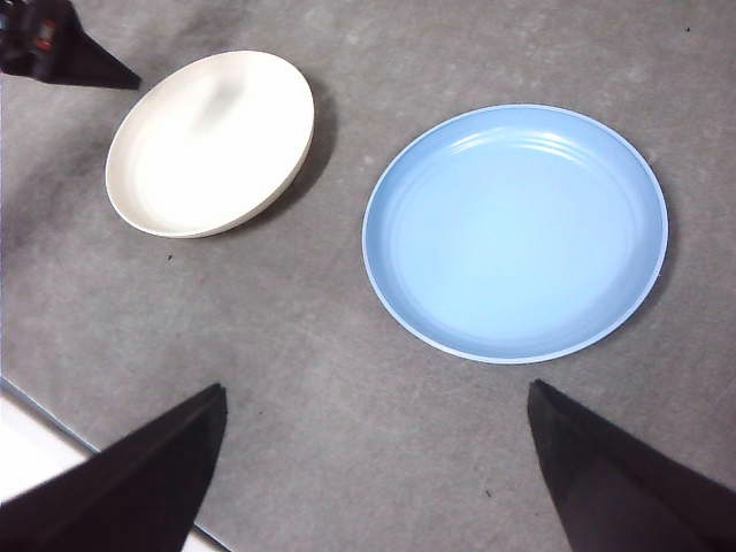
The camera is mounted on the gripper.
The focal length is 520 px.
Ignore everything else; how wide is the blue plate at pixel (514, 224) (cm)? Roughly is fine. Answer: approximately 20 centimetres
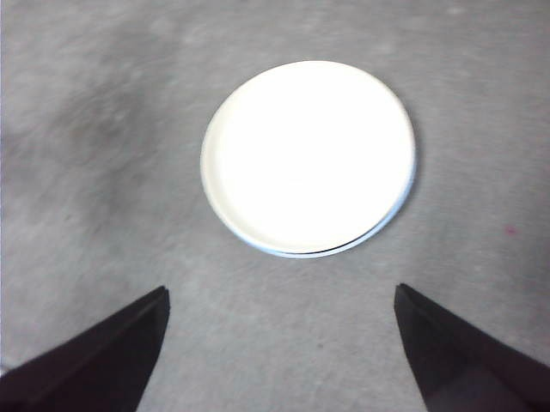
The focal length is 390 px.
Ignore everything else; how wide is the white plate (cm)? Roughly is fine. Answer: approximately 22 centimetres
